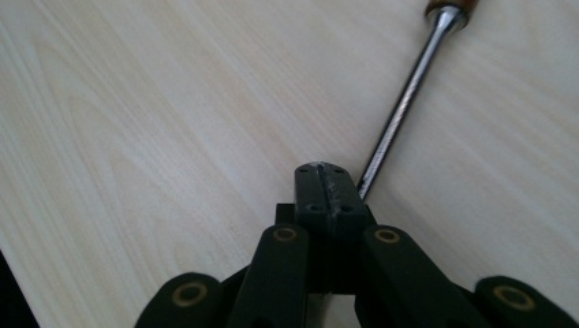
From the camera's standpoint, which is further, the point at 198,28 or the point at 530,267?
the point at 198,28

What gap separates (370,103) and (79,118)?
0.458 feet

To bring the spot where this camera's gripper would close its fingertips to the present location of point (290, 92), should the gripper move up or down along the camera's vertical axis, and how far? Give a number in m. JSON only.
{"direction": "up", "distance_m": 0.038}

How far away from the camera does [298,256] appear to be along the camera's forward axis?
62 mm

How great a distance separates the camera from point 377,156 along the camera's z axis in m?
0.119

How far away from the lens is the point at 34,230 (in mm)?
139

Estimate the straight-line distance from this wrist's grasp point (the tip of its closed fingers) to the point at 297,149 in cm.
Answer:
2.0

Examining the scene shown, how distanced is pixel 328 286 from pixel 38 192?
0.484ft

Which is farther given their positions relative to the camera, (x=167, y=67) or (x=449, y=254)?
(x=167, y=67)

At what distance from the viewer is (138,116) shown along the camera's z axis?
5.54 inches

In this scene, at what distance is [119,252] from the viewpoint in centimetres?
13.1

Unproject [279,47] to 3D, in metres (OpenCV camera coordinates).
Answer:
(-0.004, -0.054, 0.136)

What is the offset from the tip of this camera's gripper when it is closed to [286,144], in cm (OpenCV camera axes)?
(-1.0, -1.5, 1.5)

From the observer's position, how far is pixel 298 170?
0.095 metres

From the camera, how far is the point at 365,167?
12.1cm

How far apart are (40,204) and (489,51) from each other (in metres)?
0.213

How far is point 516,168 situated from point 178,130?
0.141m

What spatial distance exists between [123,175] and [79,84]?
0.056m

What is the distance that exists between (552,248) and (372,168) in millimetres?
69

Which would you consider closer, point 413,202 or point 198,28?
point 413,202

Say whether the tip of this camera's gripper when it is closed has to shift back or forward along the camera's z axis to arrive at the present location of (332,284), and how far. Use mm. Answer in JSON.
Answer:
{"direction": "back", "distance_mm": 36}

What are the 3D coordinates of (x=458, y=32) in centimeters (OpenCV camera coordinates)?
(7.1, -5.6, 12.4)

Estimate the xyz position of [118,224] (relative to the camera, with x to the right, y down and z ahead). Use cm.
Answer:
(-7.7, 2.7, 13.3)

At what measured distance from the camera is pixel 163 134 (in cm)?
13.7

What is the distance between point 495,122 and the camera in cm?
11.6
